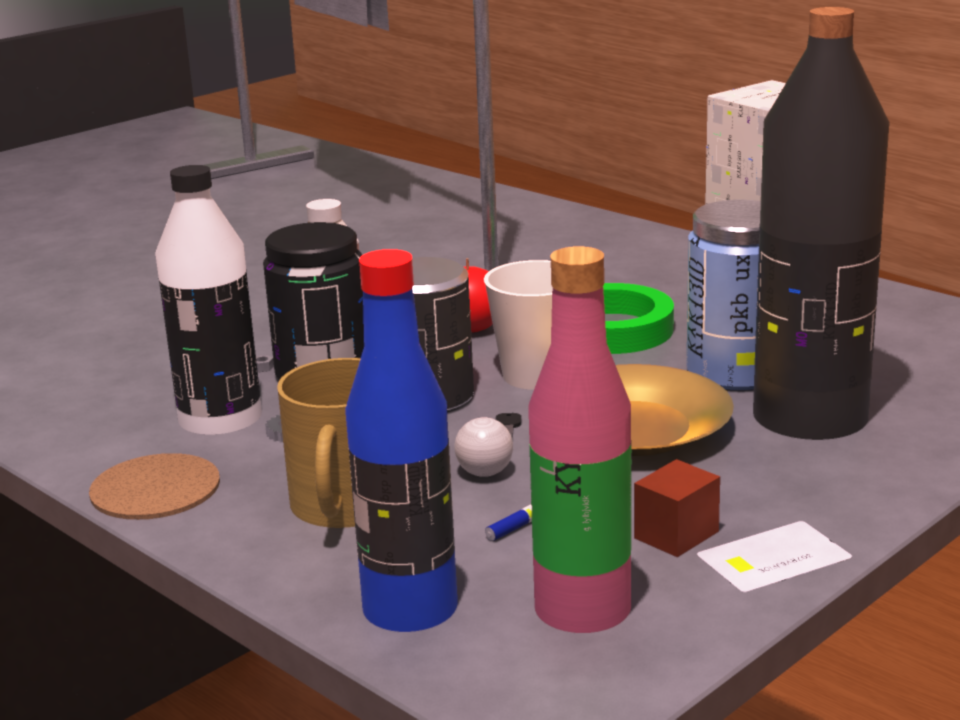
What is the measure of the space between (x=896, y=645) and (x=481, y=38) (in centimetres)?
154.9

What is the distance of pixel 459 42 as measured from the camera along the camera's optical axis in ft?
17.318

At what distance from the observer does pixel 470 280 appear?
1309mm

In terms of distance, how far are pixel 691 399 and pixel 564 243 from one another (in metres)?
0.418

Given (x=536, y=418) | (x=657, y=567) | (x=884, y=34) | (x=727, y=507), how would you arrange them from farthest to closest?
(x=884, y=34)
(x=727, y=507)
(x=657, y=567)
(x=536, y=418)

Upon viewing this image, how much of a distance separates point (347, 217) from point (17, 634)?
94.1 centimetres

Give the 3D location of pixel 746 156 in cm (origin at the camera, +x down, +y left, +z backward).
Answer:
(-16.8, -22.0, -122.8)

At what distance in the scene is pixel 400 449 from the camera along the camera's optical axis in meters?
0.858

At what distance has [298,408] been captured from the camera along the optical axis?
0.998 meters

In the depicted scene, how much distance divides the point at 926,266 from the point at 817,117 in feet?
10.114

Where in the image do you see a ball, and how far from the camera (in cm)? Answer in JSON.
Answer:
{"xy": [483, 447], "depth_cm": 106.2}

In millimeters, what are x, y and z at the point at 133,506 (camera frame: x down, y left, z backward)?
(104, 246, -1059)

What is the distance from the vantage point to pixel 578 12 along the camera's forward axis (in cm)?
474.8

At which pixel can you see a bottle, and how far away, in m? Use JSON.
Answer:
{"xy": [580, 459], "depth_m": 0.852}

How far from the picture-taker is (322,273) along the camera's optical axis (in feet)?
3.908

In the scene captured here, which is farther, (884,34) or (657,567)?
(884,34)

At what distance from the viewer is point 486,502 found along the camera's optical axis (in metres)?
1.051

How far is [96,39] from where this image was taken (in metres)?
2.033

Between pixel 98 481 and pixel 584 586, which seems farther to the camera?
pixel 98 481
